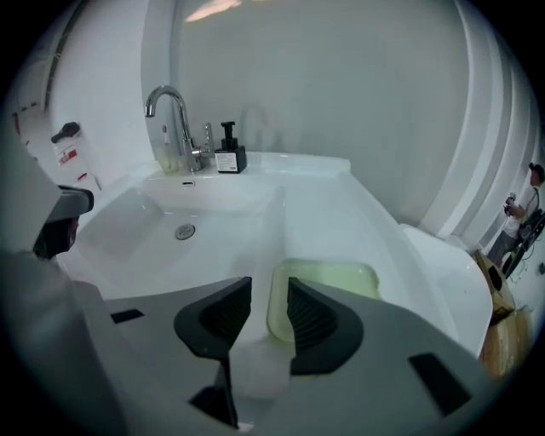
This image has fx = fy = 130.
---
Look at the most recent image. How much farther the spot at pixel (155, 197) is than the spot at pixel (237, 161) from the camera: 2.5 inches.
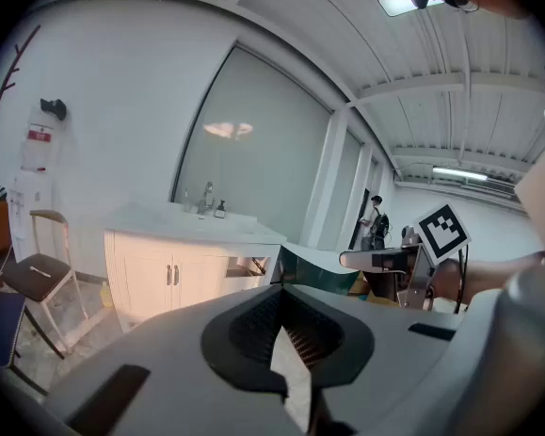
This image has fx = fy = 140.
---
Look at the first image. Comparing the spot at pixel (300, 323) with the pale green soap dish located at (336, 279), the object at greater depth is the pale green soap dish located at (336, 279).
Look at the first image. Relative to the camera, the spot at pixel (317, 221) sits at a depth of 8.5 inches.
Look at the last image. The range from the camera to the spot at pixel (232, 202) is 53.2 inches.
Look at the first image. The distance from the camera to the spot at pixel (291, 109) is 16.0 inches.
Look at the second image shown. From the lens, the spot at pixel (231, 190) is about 52.0 inches away.
